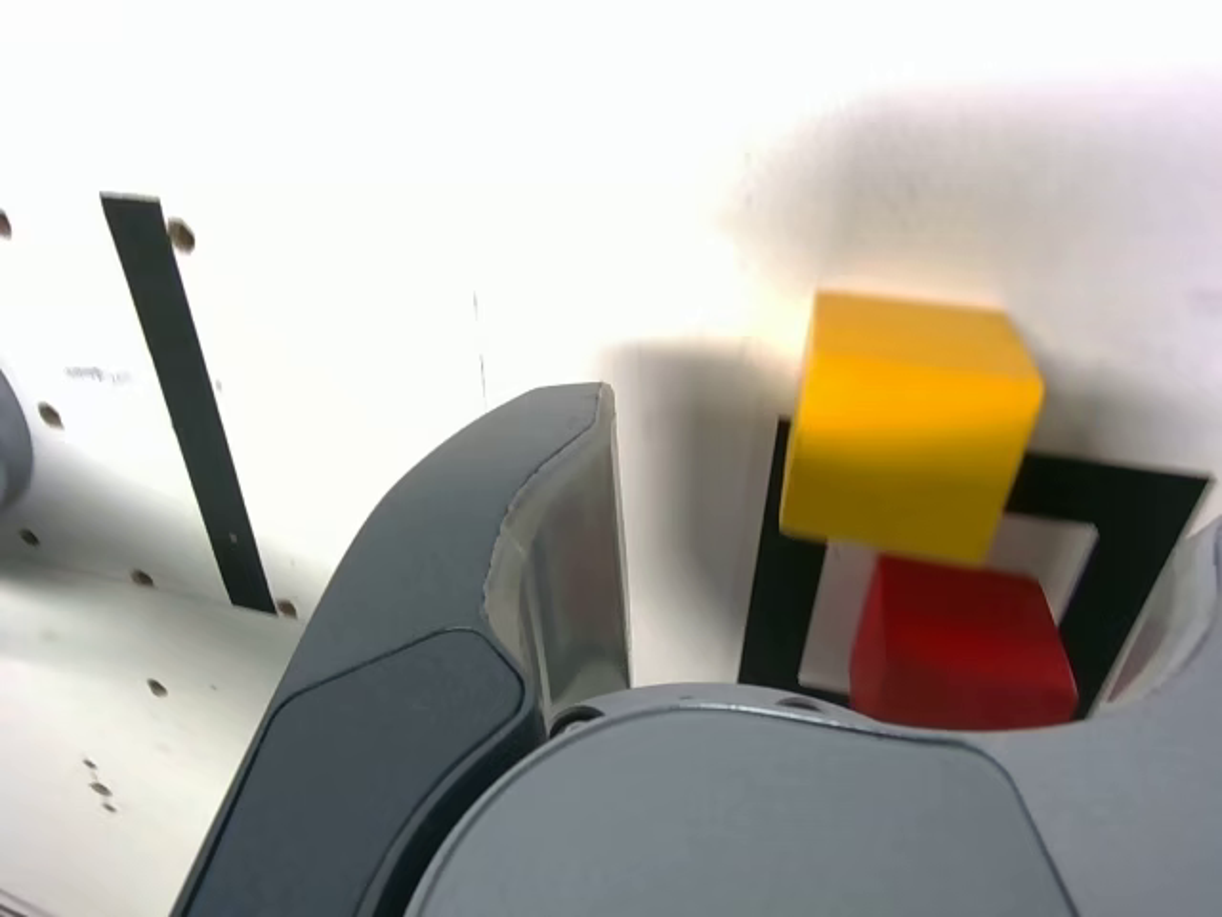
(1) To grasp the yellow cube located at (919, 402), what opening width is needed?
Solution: about 4.1 cm
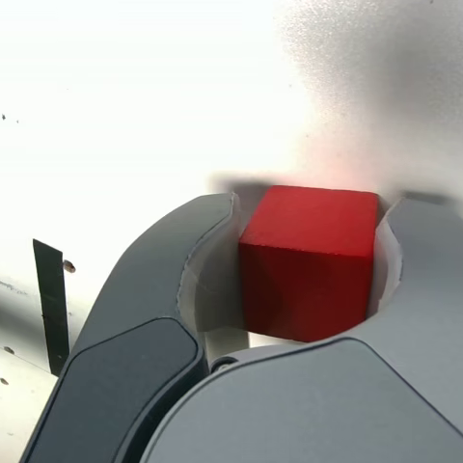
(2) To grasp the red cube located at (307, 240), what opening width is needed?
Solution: about 3.9 cm
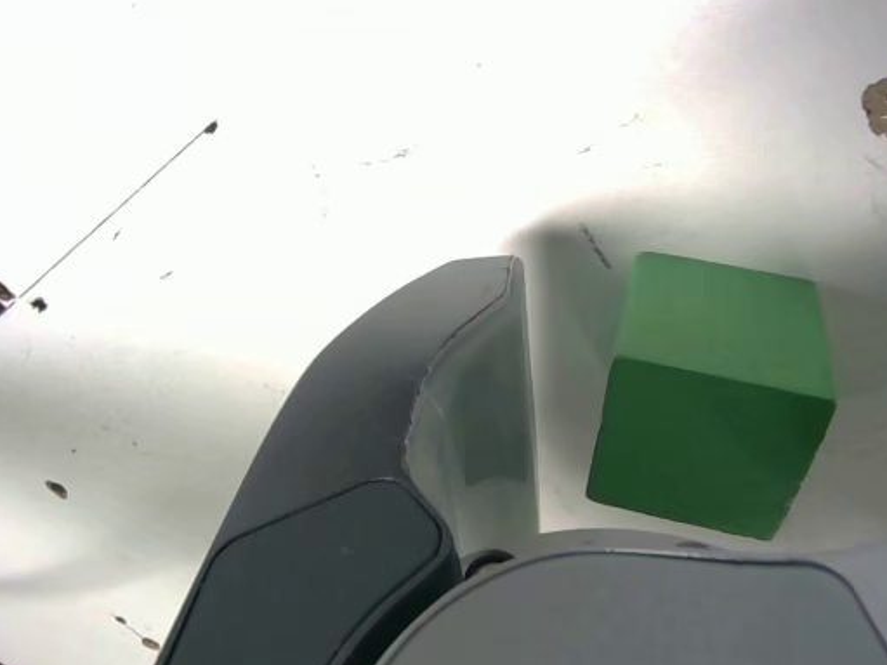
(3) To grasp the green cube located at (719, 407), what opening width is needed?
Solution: about 3.8 cm
